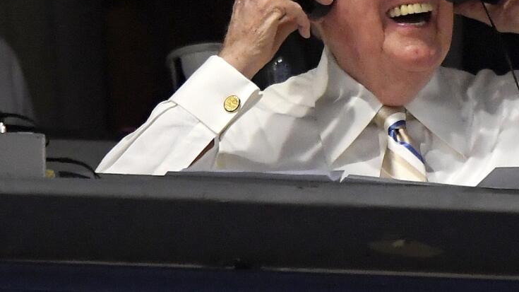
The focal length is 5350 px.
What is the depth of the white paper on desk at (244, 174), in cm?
542.6
